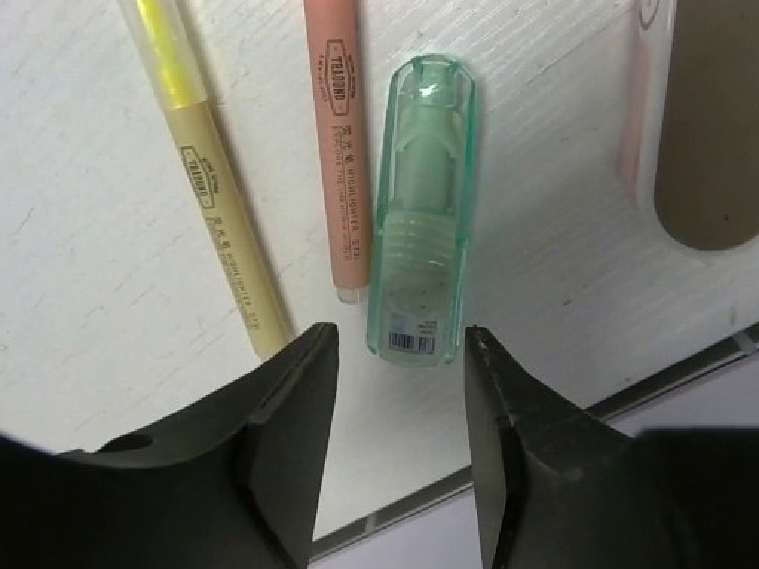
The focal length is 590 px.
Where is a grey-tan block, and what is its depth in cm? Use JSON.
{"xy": [728, 73], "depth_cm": 10.3}
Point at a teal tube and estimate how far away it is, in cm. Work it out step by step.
Position in the image: (427, 210)
Edge pixels: (408, 366), (439, 56)
Span in pixels = √((439 - 408)² + (366 - 56)²) = 312 px
Actual span ≈ 8.3 cm
Distance from the camera = focal length · actual span / span in pixels = 590 · 8.3 / 312 = 15.7 cm
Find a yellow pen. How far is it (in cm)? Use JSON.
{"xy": [201, 164], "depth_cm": 15.0}
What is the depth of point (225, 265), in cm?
16.4
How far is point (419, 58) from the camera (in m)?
0.140
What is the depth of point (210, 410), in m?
0.089
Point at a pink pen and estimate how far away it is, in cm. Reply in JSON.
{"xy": [334, 89], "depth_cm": 13.9}
